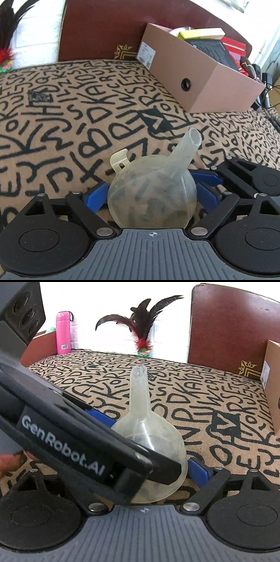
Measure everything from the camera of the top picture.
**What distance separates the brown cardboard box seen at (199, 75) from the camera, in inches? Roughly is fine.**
10 inches

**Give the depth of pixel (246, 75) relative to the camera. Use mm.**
292 millimetres

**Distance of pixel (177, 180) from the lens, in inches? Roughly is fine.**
4 inches

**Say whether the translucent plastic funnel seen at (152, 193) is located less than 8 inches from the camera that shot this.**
Yes

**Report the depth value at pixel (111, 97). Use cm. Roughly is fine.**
26 centimetres

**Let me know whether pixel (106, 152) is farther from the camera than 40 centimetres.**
No

